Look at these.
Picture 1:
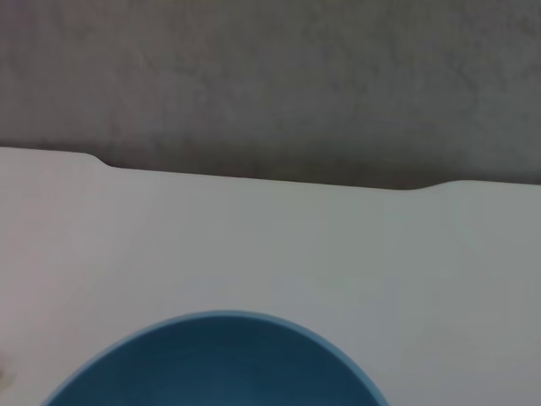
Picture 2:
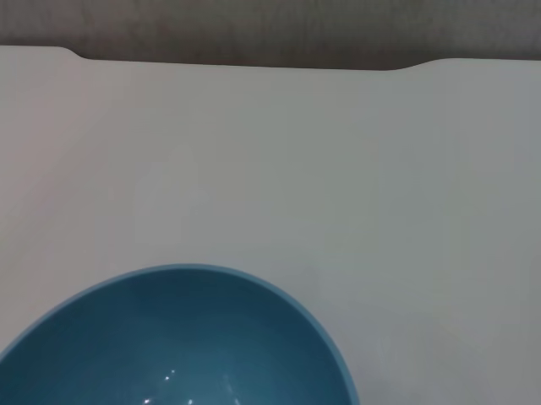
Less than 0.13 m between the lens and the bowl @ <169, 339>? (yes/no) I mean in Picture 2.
no

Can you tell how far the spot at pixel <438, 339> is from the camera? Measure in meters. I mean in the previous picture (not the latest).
0.355 m

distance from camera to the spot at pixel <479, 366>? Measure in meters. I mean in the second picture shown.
0.255 m

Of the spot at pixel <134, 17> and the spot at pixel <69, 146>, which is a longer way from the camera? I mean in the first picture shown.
the spot at pixel <69, 146>

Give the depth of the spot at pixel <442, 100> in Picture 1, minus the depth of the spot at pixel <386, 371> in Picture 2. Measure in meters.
0.223 m

